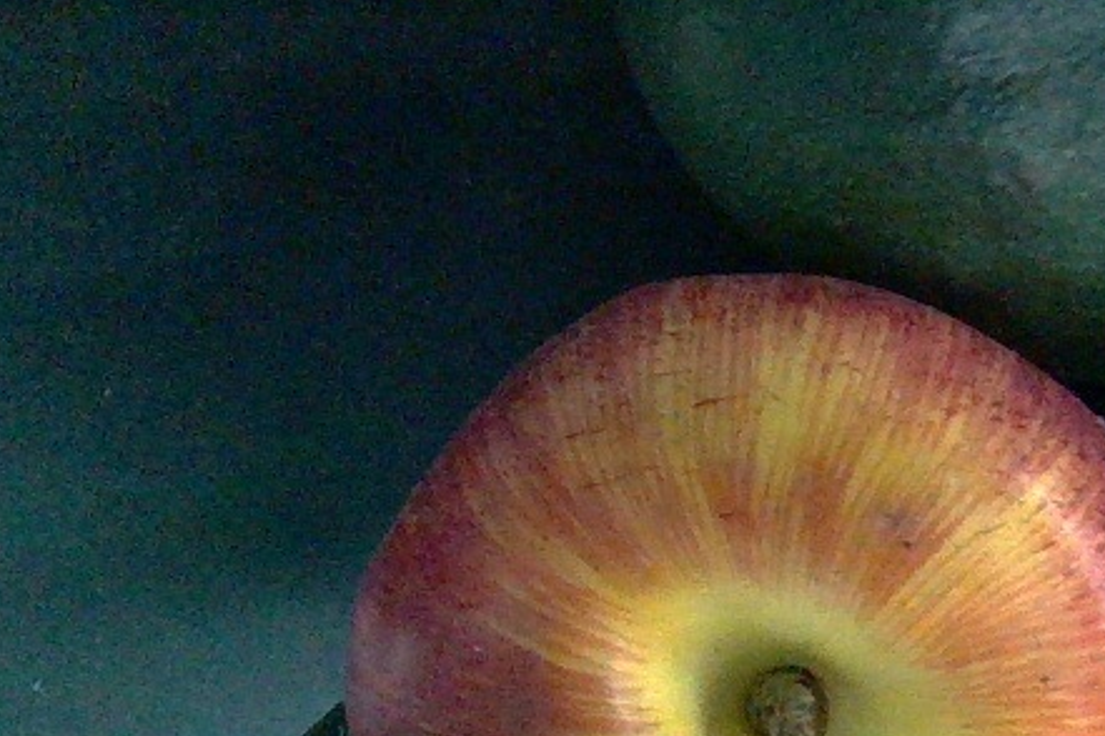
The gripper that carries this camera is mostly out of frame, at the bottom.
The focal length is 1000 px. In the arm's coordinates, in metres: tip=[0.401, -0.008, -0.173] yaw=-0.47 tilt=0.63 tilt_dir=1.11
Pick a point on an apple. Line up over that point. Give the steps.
Apple: at (788, 684)
Spot straight below the gripper: (775, 719)
Error right in the picture ~ -0.002 m
Error up in the picture ~ 0.006 m
Picture right, in the arm's axes = (cos(yaw), sin(yaw)) = (cos(-0.47), sin(-0.47)) = (0.892, -0.453)
Picture up, in the arm's axes = (-sin(yaw), cos(yaw)) = (0.453, 0.892)
Move = error right * picture right + error up * picture up = -0.002 * (0.892, -0.453) + 0.006 * (0.453, 0.892) = (0.001, 0.006) m
Target = tip + move = (0.401, -0.008) + (0.001, 0.006) = (0.402, -0.002) m
Distance to move = sqrt(0.001**2 + 0.006**2) = 0.006 m
Lined up already (within 0.02 m)? 0.006 < 0.02, so yes
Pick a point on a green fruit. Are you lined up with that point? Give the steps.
Green fruit: at (1056, 108)
Spot straight below the gripper: (775, 719)
Error right in the picture ~ 0.021 m
Error up in the picture ~ 0.053 m
Picture right, in the arm's axes = (cos(yaw), sin(yaw)) = (cos(-0.47), sin(-0.47)) = (0.892, -0.453)
Picture up, in the arm's axes = (-sin(yaw), cos(yaw)) = (0.453, 0.892)
Move = error right * picture right + error up * picture up = 0.021 * (0.892, -0.453) + 0.053 * (0.453, 0.892) = (0.043, 0.038) m
Target = tip + move = (0.401, -0.008) + (0.043, 0.038) = (0.444, 0.030) m
Distance to move = sqrt(0.043**2 + 0.038**2) = 0.057 m
Lined up (within 0.02 m)? 0.057 >= 0.02, so no
